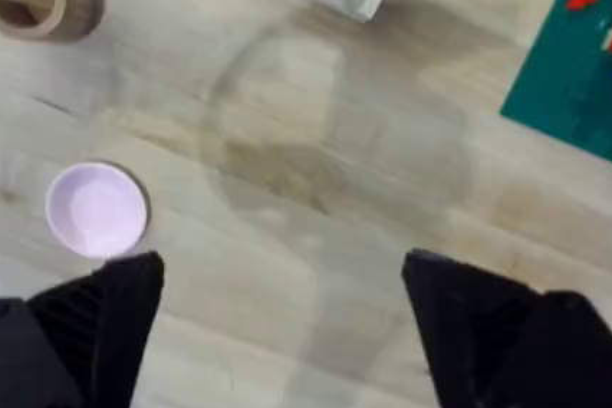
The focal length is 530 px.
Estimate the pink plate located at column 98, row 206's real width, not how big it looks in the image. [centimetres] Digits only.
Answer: 8.0
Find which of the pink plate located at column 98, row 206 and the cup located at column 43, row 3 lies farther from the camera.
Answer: pink plate
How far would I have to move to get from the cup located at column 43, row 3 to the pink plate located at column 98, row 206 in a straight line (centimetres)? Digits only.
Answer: 15.2
